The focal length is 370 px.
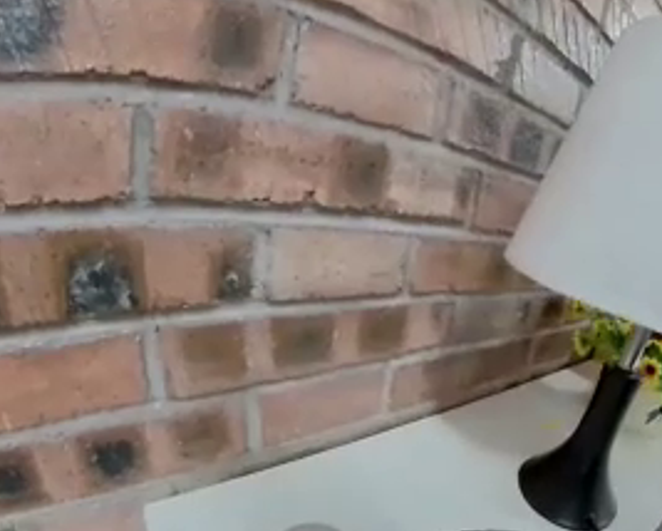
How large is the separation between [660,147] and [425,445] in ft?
0.984

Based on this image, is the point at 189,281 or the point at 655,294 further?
the point at 189,281

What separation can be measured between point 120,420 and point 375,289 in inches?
7.73

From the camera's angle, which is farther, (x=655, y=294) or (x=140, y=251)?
(x=140, y=251)

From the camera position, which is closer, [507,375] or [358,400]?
[358,400]

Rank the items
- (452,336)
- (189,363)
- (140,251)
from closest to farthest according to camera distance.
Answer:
1. (140,251)
2. (189,363)
3. (452,336)

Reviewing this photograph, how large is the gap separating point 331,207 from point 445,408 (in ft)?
0.843

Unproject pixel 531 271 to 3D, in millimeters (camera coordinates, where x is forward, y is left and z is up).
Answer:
(181, -105, 0)

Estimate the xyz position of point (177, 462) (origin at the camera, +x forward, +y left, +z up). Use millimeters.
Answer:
(245, 115, -131)

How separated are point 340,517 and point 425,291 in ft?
0.634

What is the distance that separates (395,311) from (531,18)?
11.02 inches

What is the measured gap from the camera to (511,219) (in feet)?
1.106

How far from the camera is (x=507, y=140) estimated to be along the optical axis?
0.998 ft

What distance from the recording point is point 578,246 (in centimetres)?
15.7

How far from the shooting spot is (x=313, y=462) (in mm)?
287

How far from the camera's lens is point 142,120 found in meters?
0.191

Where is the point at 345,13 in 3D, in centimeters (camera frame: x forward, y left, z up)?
(21.7, -0.1, 15.1)

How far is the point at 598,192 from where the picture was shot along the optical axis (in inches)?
6.13

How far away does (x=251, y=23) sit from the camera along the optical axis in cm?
19.9

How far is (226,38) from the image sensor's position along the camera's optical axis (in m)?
0.196

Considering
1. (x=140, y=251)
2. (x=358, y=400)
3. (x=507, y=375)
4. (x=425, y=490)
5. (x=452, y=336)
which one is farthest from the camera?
(x=507, y=375)

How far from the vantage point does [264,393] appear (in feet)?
0.872

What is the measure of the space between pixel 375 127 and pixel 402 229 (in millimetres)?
77
